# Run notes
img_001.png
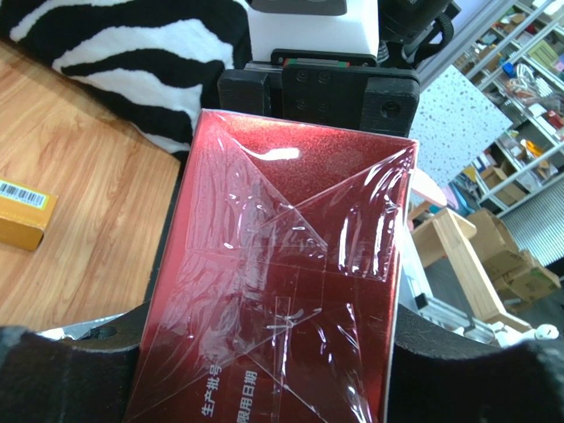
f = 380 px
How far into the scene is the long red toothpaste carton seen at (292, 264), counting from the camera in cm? 7.8 cm
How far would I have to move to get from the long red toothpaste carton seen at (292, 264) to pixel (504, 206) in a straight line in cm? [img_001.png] 470.5 cm
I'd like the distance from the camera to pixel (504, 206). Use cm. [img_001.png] 412.7 cm
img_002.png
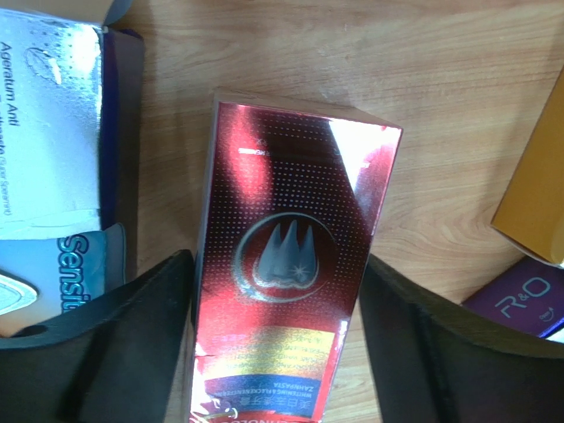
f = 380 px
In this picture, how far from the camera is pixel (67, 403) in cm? 5.9 cm
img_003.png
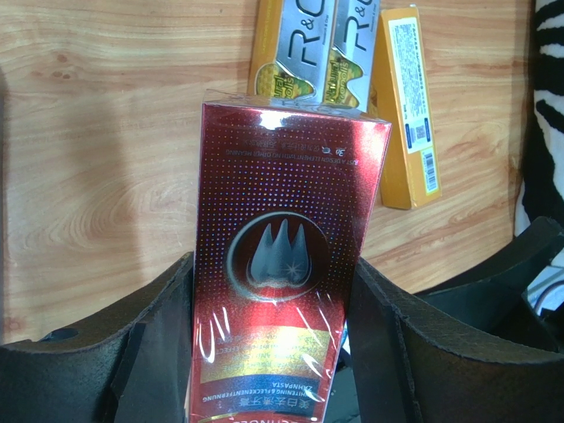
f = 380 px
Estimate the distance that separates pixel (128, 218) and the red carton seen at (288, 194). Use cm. 20.0 cm
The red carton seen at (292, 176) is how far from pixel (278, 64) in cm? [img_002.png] 5.5 cm
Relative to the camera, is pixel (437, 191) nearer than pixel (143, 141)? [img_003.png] no
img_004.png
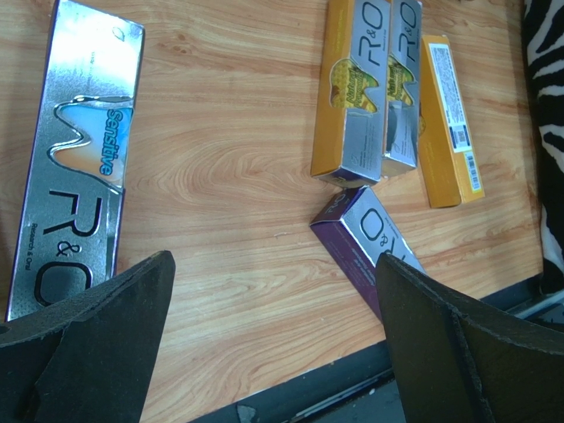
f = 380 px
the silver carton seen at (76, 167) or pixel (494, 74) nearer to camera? the silver carton seen at (76, 167)
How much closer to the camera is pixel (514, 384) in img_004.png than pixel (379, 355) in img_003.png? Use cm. 3.1 cm
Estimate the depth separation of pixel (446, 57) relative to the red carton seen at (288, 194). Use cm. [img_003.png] 33.0 cm
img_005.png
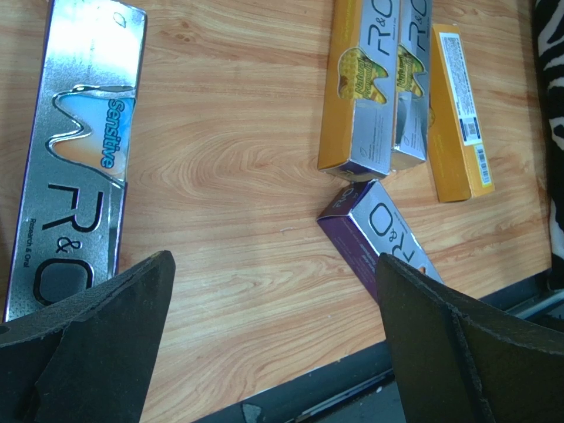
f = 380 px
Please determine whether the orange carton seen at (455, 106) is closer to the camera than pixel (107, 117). no
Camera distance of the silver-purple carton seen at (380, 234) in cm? 31.3 cm
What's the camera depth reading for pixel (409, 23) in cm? 36.4 cm
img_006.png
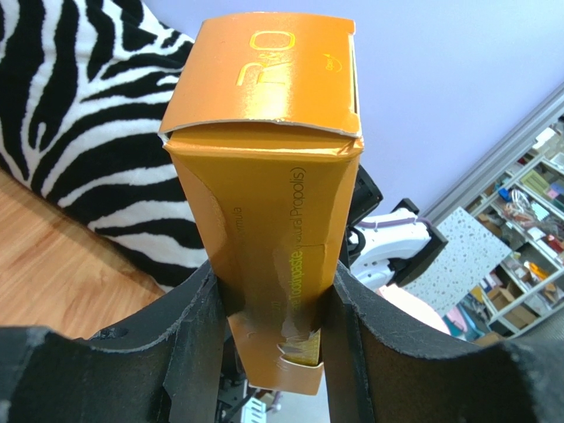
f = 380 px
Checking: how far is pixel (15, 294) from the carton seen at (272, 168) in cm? 53.8 cm
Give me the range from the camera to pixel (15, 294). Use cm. 47.5 cm
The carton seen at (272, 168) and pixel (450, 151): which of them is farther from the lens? pixel (450, 151)
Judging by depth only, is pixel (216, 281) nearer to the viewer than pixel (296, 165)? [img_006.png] no
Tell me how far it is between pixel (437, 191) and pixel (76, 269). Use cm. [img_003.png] 33.5 cm
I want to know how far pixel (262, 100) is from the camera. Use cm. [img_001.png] 17.2 cm
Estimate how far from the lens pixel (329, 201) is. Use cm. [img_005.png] 33.9 cm
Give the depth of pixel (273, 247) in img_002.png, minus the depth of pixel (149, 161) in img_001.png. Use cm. -45.4 cm
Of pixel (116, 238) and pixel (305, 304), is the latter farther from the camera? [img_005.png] yes
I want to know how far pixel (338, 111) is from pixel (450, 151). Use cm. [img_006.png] 75.9 cm
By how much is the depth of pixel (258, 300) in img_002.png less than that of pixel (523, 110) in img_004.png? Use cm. 48.3 cm
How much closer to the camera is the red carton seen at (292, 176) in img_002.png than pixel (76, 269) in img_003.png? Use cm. 15.6 cm
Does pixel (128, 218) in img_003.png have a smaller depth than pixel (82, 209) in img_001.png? yes
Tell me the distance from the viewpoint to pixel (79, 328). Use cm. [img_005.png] 7.7 cm
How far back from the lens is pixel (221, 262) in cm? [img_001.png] 7.9 cm
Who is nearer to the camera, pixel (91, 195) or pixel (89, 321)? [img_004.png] pixel (89, 321)
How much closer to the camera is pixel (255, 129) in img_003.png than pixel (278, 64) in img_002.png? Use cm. 3.6 cm
